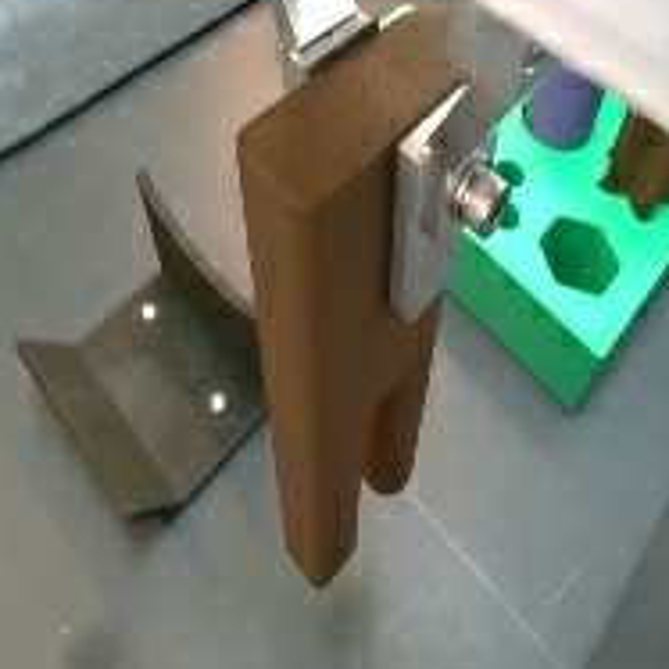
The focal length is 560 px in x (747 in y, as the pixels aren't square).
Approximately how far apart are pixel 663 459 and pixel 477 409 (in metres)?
0.120

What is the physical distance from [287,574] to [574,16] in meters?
0.284

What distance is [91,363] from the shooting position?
36.7cm

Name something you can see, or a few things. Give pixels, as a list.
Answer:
- peg (327, 338)

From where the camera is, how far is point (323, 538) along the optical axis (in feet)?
0.642

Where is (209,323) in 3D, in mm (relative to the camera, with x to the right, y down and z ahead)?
(-83, -5, 375)

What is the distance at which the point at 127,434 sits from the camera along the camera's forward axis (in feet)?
1.113

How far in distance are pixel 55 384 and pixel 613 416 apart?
13.75 inches

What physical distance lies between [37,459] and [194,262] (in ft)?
0.437

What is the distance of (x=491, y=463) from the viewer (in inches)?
13.62

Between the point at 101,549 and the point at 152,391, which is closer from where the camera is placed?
the point at 101,549

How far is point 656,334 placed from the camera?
15.36 inches

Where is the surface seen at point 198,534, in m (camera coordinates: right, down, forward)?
(-0.079, 0.087, 0.324)

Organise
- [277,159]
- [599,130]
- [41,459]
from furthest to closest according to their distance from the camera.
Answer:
1. [599,130]
2. [41,459]
3. [277,159]

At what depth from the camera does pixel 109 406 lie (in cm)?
34.9

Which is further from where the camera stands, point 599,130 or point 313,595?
point 599,130

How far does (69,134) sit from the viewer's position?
18.81 inches

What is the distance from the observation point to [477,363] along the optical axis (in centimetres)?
37.8
